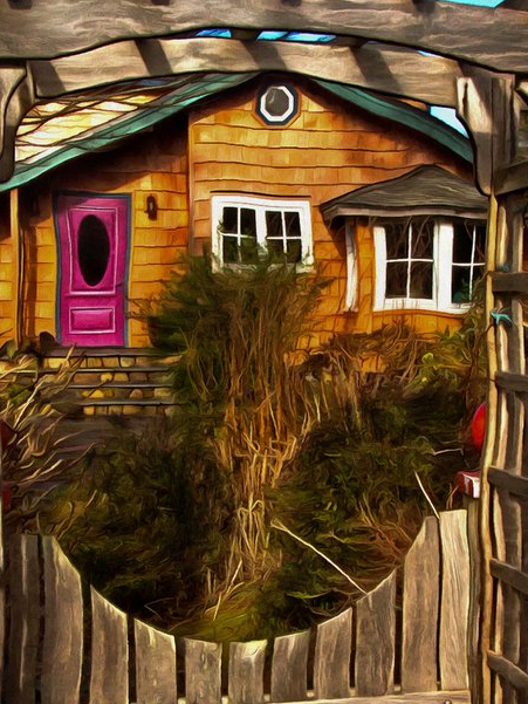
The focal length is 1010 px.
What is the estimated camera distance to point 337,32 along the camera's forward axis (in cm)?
295

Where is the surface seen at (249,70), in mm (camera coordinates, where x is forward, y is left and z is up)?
(3205, 43, 872)

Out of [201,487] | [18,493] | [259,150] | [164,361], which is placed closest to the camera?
[18,493]

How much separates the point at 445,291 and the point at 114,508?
883cm

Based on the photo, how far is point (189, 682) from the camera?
338cm

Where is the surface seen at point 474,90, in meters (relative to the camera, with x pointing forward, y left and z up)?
(3.53, -0.72, 0.89)

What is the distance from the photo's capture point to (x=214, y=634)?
508cm

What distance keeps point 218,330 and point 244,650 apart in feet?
10.9

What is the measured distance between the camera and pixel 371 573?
4891 millimetres

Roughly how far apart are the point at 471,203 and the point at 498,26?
33.7ft

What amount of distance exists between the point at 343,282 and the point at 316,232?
74cm

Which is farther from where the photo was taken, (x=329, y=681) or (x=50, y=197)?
(x=50, y=197)

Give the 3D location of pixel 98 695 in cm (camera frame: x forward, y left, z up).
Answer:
(332, 55, -115)

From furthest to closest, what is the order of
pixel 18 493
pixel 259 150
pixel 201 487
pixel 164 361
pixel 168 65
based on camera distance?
pixel 259 150, pixel 164 361, pixel 201 487, pixel 18 493, pixel 168 65

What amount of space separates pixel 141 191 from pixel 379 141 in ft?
10.6

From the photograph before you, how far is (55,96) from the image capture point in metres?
3.30

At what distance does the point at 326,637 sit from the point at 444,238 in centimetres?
1036

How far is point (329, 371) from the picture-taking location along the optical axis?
6272 millimetres

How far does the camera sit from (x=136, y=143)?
43.9ft

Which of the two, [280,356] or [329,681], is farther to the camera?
[280,356]

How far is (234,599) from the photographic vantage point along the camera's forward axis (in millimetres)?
5495

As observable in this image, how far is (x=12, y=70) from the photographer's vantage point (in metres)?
2.87
